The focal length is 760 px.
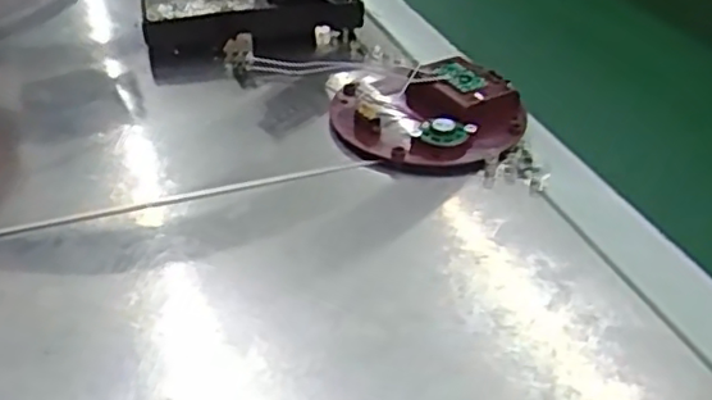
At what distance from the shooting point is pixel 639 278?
371 mm

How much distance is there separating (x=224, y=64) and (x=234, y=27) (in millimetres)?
33

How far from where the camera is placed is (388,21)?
0.613 meters

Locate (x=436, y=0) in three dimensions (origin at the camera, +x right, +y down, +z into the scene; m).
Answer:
(0.116, -0.289, 1.101)

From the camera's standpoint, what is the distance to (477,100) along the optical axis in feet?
1.524

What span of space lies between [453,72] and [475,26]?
0.689 meters

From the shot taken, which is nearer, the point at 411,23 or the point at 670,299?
the point at 670,299

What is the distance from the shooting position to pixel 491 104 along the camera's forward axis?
18.46 inches

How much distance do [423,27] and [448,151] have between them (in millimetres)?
197

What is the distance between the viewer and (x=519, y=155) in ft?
1.456

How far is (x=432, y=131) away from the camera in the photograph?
45.3cm

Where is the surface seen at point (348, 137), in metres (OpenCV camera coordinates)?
(-0.004, -0.037, 0.452)

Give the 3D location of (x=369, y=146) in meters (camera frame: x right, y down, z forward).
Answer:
(0.008, -0.031, 0.450)

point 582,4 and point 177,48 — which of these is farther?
point 582,4

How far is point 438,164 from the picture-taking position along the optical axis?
17.29 inches

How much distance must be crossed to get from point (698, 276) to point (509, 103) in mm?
163

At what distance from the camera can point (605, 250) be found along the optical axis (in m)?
0.390

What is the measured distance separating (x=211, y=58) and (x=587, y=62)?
69.6 centimetres

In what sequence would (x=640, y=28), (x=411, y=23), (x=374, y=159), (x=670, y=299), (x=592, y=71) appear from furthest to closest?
(x=592, y=71)
(x=640, y=28)
(x=411, y=23)
(x=374, y=159)
(x=670, y=299)

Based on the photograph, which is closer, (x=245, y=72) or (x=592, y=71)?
(x=245, y=72)

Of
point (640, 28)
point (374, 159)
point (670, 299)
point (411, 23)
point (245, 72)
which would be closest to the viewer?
point (670, 299)

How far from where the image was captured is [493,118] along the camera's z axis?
1.526 ft
